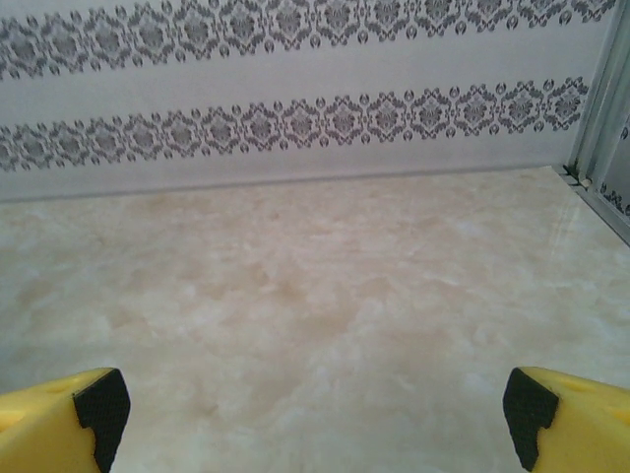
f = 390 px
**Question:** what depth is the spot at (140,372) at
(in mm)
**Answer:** 317 mm

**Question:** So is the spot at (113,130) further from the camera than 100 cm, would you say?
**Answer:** Nope

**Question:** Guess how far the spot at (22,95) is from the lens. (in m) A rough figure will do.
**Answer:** 0.54 m

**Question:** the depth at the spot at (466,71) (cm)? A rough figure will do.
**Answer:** 50 cm

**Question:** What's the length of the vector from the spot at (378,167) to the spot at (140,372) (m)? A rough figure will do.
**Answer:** 0.41 m

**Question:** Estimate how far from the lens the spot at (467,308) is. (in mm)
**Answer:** 338 mm

